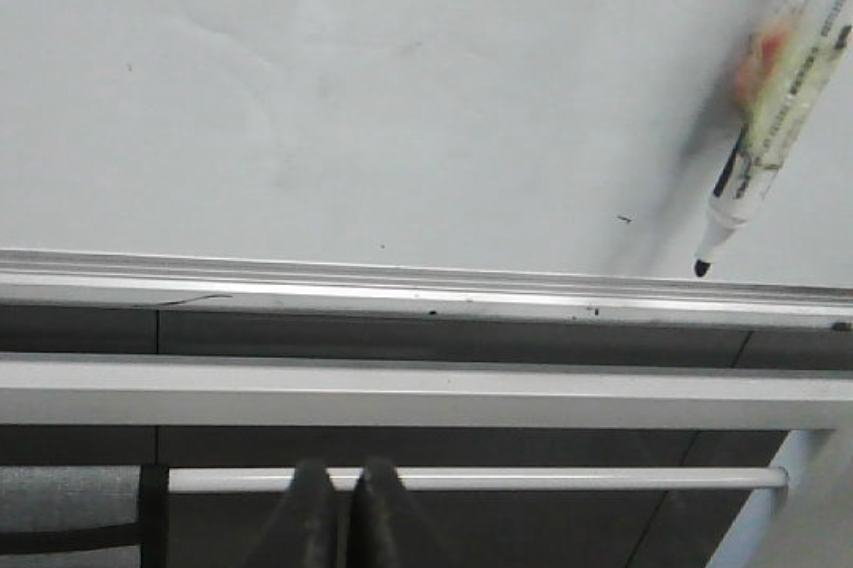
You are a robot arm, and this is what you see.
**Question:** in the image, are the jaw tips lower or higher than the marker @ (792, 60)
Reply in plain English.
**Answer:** In the image, the jaw tips appear lower than the marker @ (792, 60).

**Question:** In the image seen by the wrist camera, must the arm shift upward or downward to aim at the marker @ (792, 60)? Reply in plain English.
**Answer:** Direction: up.

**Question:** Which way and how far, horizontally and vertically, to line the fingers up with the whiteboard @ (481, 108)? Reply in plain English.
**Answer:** 1.8 in to the right and 1.6 in up to line up with the whiteboard @ (481, 108).

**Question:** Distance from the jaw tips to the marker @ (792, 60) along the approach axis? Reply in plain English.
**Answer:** The marker @ (792, 60): 5.5 in.

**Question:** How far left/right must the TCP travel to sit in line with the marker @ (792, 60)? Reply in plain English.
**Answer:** About 5.2 in to the right, I think.

